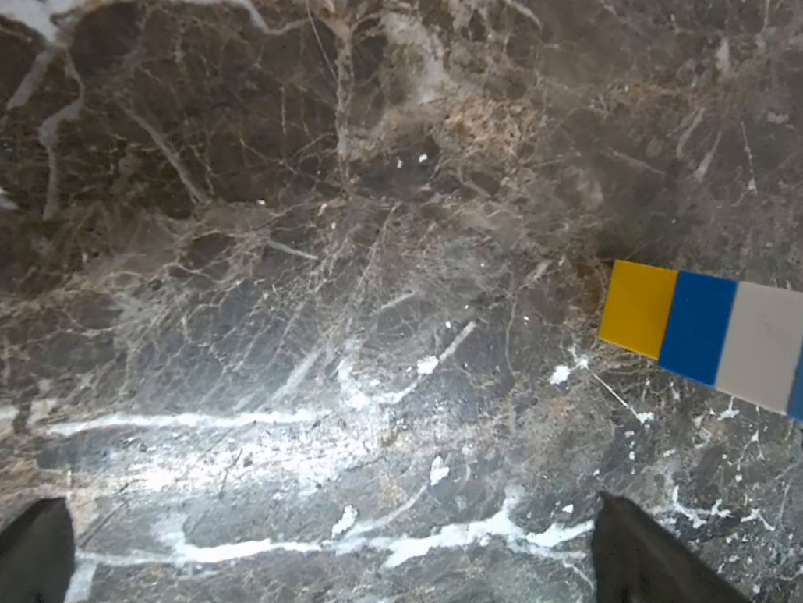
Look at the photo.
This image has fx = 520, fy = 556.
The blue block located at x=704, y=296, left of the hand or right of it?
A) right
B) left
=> A
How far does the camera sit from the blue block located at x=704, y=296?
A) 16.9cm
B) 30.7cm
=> A
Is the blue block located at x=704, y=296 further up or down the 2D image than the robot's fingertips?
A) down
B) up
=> B
